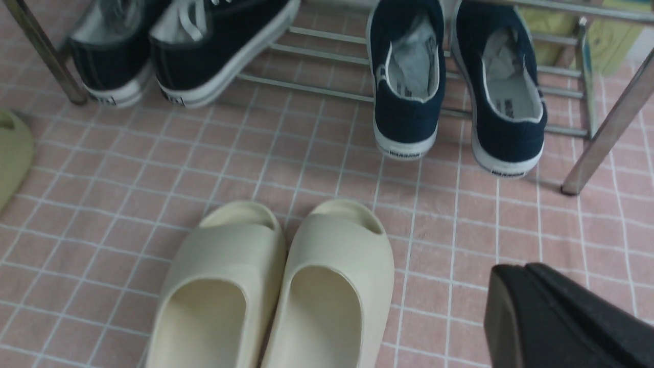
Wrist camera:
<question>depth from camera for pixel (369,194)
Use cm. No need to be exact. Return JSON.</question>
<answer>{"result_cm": 59}</answer>
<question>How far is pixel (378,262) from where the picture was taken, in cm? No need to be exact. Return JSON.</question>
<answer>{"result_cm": 46}</answer>
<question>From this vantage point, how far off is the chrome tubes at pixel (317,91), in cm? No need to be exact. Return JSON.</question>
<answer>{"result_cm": 69}</answer>
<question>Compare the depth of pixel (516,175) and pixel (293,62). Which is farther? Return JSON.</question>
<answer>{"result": "pixel (293,62)"}</answer>
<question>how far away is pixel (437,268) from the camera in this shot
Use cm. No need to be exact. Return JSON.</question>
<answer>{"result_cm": 52}</answer>
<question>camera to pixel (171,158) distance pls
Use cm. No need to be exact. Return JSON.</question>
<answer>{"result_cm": 63}</answer>
